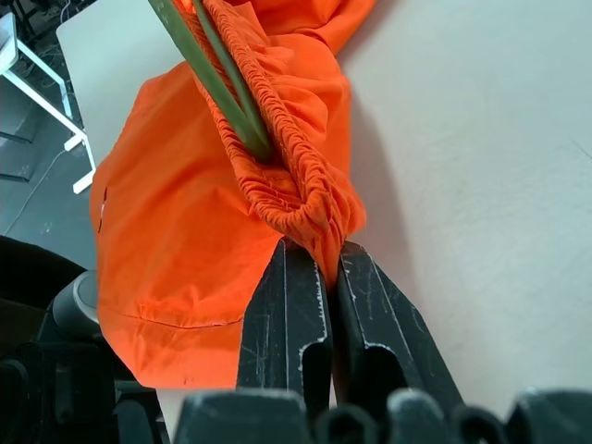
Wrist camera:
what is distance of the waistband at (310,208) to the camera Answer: around 0.071 m
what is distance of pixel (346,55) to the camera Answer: around 0.314 m
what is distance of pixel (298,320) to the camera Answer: around 0.061 m
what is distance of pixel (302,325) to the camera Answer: around 0.060 m
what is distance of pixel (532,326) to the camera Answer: around 0.167 m
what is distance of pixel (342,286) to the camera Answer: around 0.067 m
